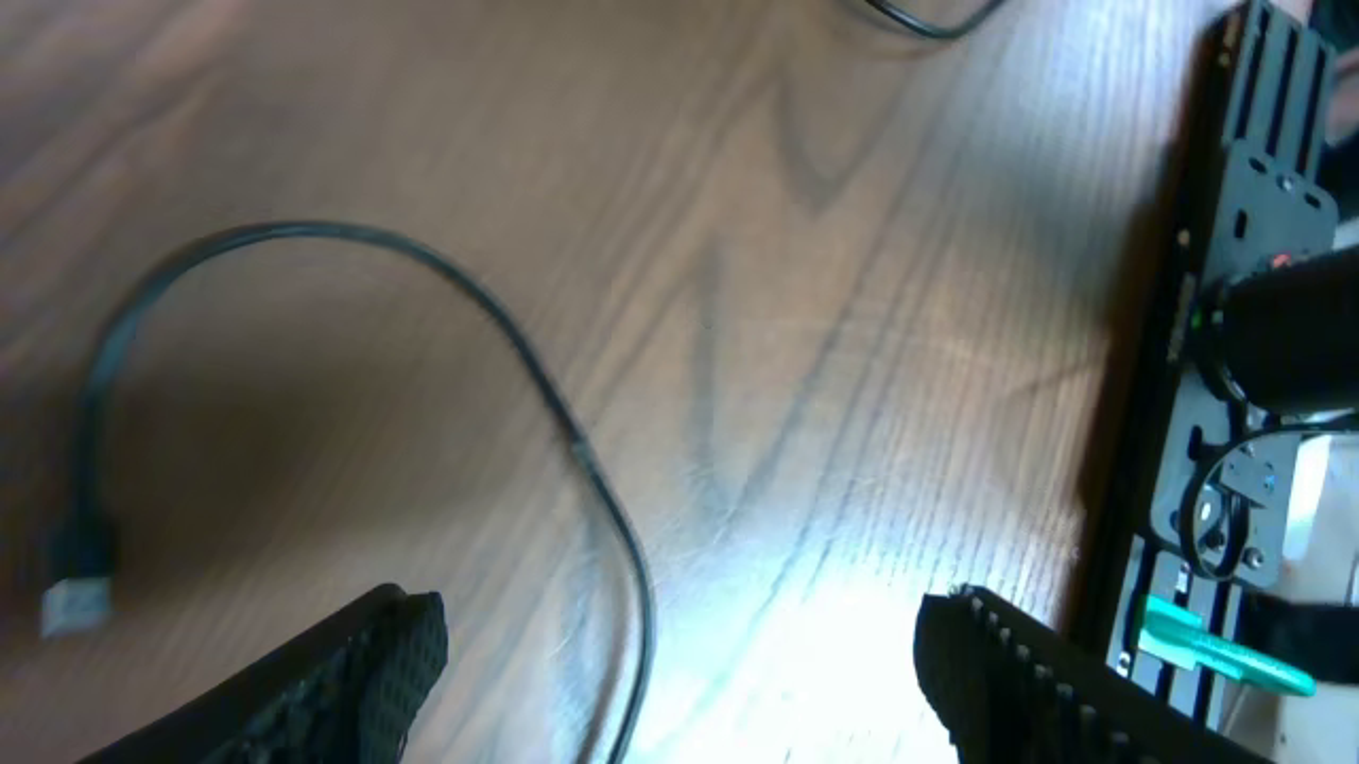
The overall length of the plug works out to 0.033 meters.
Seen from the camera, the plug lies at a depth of 0.194 meters.
